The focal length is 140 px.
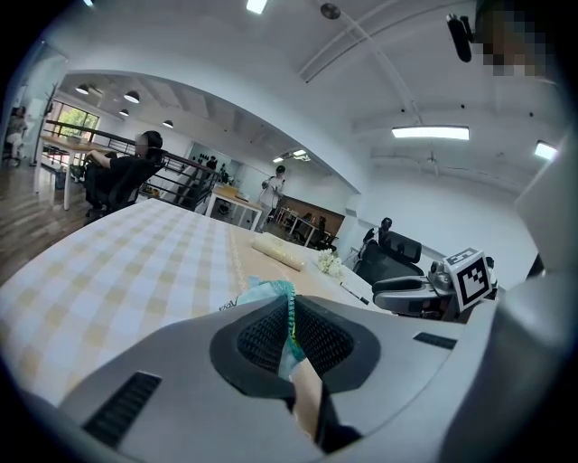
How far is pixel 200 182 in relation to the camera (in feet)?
6.71

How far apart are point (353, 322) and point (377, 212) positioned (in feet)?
13.23

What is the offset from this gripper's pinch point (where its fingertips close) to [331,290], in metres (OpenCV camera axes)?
(0.157, 0.173, 0.368)

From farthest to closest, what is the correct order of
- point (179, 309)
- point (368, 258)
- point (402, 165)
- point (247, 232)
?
point (402, 165)
point (368, 258)
point (247, 232)
point (179, 309)

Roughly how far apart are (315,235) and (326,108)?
3.37 m

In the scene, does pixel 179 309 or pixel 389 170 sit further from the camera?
pixel 389 170

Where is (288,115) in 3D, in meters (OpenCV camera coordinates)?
(0.007, -2.254, 2.202)

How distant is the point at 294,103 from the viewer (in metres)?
2.15

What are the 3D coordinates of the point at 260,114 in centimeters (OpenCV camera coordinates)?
(-50.0, -210.5, 200.7)

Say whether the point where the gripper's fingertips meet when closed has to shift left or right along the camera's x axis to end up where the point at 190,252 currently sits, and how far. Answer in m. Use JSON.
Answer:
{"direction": "left", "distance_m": 0.272}

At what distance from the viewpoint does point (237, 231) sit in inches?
24.72

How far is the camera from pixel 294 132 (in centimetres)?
238.0

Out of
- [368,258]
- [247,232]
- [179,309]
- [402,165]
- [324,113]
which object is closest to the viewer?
[179,309]

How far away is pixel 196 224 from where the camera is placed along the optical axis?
48.9cm

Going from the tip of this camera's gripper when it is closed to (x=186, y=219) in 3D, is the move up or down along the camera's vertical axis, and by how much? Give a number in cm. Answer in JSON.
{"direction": "up", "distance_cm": 10.0}

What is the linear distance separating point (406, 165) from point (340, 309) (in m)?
4.54

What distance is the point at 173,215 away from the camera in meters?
0.46

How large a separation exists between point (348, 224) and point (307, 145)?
250.2 centimetres

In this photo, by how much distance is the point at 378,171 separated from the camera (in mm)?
3502

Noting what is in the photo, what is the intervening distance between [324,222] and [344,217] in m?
0.68

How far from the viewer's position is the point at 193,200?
6.854 feet

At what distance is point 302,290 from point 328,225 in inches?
162.78

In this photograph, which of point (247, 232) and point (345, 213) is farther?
point (345, 213)

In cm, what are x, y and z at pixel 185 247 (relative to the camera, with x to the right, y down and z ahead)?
(-28.7, 4.7, 32.8)

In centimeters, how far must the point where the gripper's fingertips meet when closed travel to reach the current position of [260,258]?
39.8

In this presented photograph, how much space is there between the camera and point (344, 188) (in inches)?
163.71
